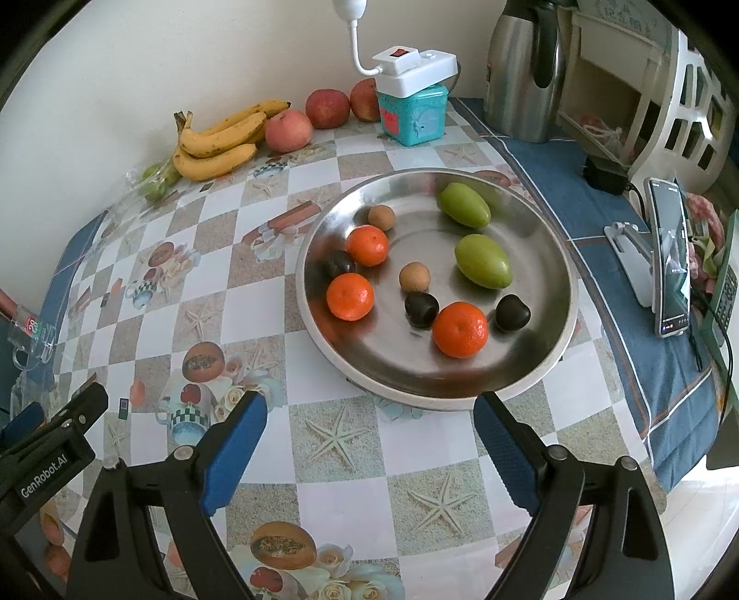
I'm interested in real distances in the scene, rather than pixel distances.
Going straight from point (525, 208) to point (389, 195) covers 139 millimetres.
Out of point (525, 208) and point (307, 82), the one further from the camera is point (307, 82).
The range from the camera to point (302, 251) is 231 millimetres.
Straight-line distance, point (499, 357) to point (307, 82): 529 millimetres.
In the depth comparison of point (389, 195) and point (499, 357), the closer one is point (499, 357).
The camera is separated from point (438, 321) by 197 millimetres.
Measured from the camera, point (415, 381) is 196 millimetres away.
